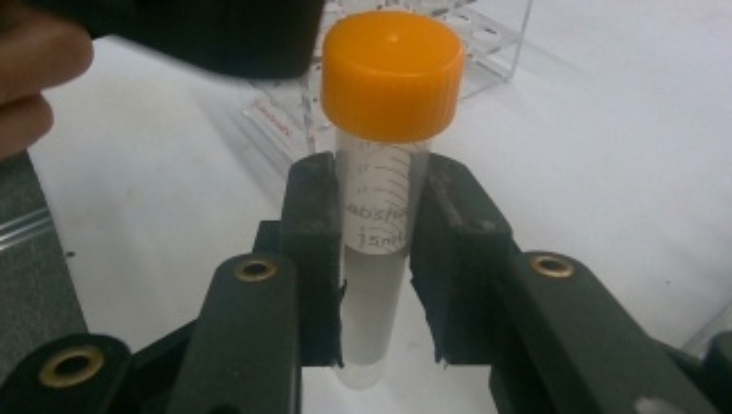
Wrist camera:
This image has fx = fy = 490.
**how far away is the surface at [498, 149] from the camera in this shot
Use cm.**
27.1 cm

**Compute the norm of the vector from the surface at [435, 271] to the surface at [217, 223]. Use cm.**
17.4 cm

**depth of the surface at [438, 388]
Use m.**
0.181 m

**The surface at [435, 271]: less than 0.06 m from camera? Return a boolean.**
false

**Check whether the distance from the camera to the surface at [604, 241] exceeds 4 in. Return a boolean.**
true

